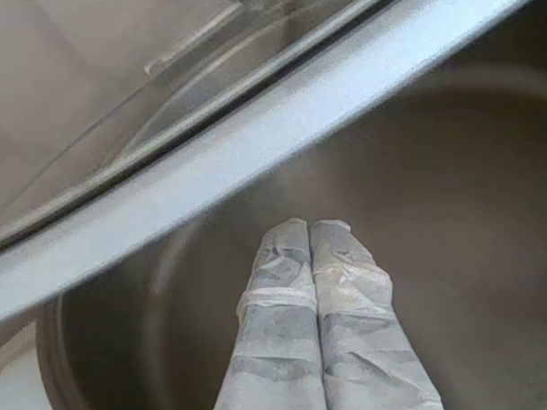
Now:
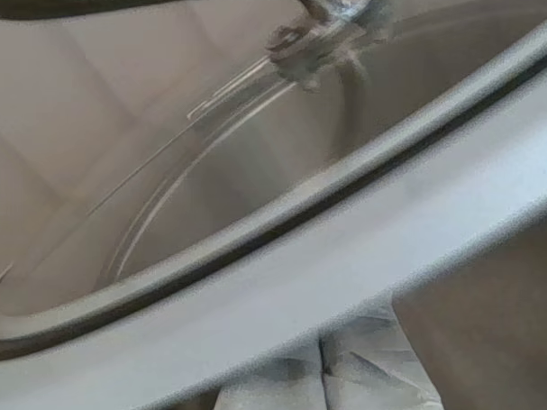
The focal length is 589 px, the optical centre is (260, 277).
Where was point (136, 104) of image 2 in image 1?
[96, 58]
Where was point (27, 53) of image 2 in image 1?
out of view
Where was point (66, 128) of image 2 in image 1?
[25, 82]
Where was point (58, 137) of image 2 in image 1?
[17, 92]
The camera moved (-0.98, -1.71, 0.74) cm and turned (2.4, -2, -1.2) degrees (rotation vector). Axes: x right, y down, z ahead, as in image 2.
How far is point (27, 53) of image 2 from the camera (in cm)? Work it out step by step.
In image 1: out of view, so can't triangulate
Depth by eye: about 37.4 cm
